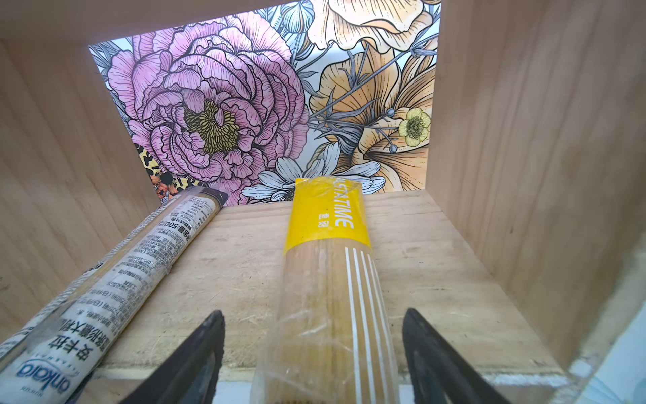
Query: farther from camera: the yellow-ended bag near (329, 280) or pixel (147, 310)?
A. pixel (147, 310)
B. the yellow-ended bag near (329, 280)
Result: A. pixel (147, 310)
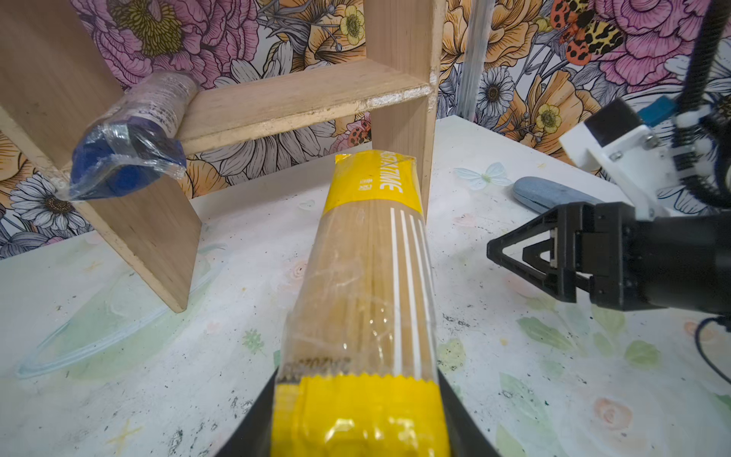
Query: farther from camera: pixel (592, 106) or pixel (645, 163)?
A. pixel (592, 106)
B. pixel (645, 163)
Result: A. pixel (592, 106)
